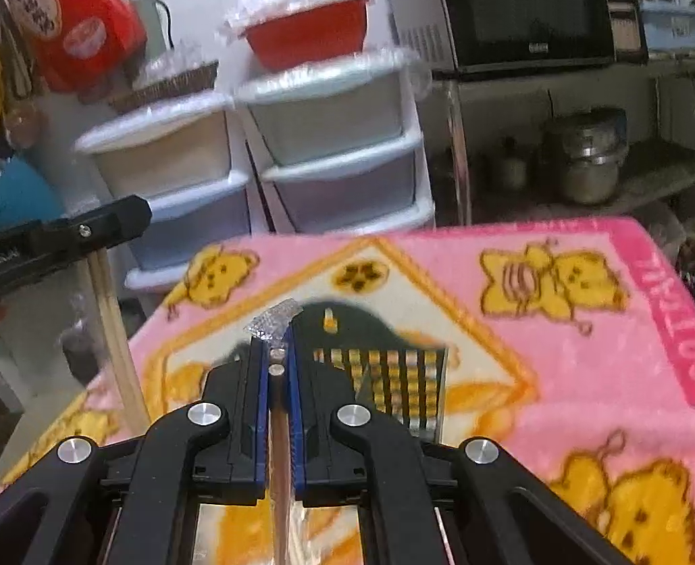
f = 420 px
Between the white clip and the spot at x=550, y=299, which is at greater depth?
no white clip in this image
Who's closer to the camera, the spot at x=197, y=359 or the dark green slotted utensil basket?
dark green slotted utensil basket
